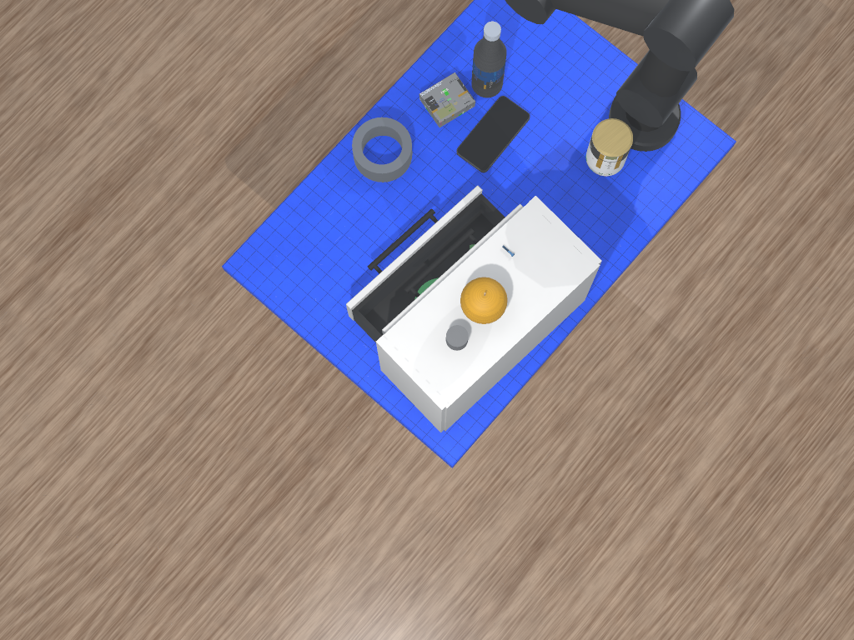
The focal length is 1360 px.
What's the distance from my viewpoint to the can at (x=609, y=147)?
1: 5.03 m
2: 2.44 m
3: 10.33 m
2: 2.44 m

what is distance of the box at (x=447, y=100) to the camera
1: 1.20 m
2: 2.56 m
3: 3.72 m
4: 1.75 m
2: 2.56 m

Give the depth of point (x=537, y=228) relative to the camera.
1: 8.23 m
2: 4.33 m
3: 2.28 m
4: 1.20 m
3: 2.28 m

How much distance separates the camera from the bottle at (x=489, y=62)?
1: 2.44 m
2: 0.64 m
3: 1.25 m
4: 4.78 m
1: 2.44 m

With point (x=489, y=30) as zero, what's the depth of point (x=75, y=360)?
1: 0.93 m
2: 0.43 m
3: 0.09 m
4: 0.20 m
1: 0.93 m

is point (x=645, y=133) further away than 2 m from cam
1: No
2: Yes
2: Yes

